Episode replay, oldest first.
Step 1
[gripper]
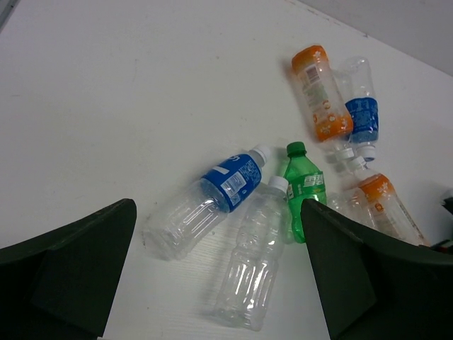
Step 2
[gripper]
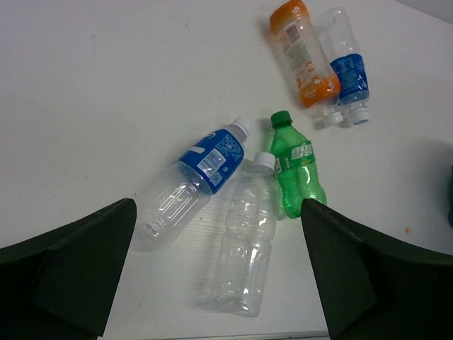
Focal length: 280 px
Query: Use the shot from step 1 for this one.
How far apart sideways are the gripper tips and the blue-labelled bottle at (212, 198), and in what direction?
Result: 1.5 cm left
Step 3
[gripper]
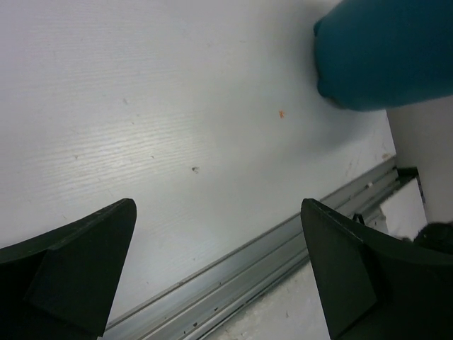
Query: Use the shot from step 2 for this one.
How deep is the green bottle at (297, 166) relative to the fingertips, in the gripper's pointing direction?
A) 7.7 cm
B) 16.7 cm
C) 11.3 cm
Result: B) 16.7 cm
